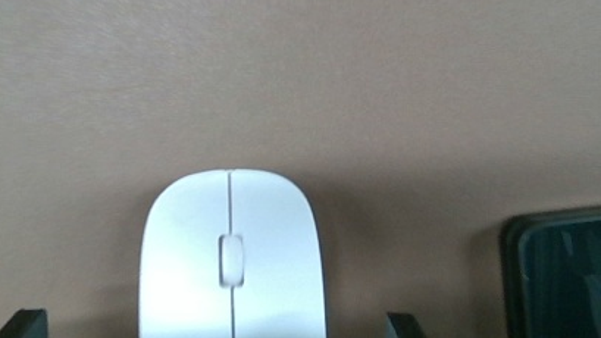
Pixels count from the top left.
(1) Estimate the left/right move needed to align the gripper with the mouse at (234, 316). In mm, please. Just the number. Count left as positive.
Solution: -5
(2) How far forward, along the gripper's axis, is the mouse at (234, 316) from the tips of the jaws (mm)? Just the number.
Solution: 7
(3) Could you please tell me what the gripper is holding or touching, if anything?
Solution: The gripper does not appear to be holding anything.
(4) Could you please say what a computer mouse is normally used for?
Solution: Moving a pointer on a computer screen
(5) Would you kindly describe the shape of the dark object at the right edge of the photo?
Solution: The part in view has straight sides and a rounded corner, like a rounded rectangle.
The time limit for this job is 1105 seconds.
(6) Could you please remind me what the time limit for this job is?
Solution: The time limit for this job is 1105 seconds.
